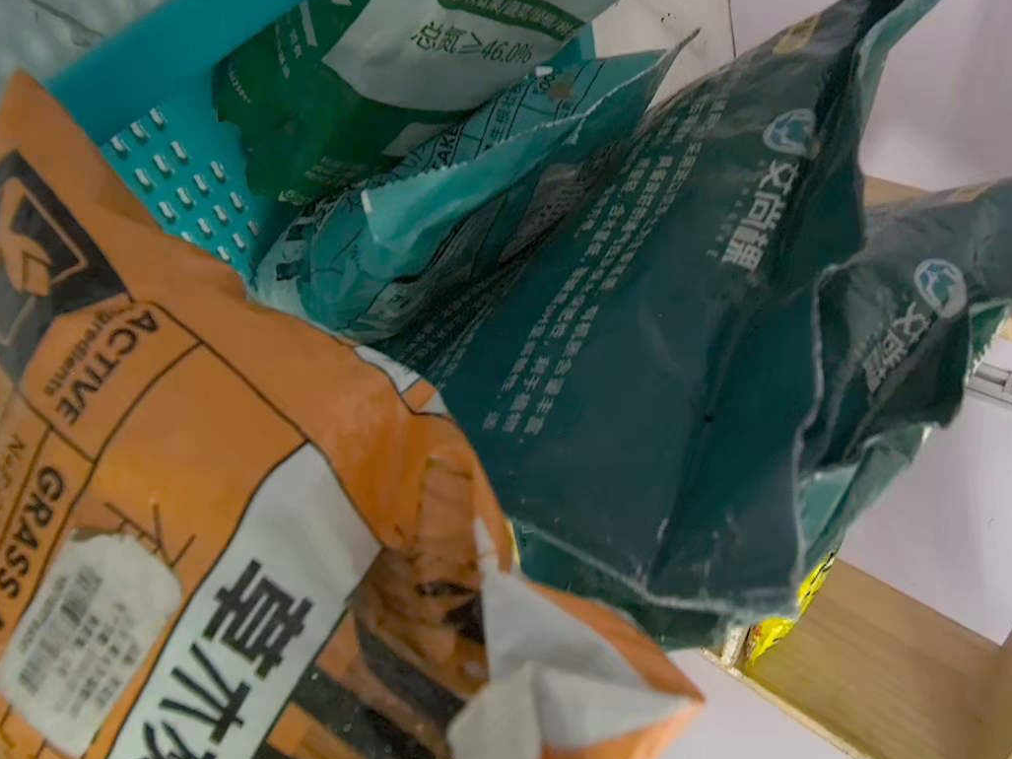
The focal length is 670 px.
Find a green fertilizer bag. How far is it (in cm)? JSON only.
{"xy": [706, 369], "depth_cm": 14.4}
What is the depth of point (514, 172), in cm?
20.1
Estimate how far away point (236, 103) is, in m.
0.266
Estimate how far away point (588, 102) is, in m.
0.243
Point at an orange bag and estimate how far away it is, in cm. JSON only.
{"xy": [317, 738], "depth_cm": 9.3}
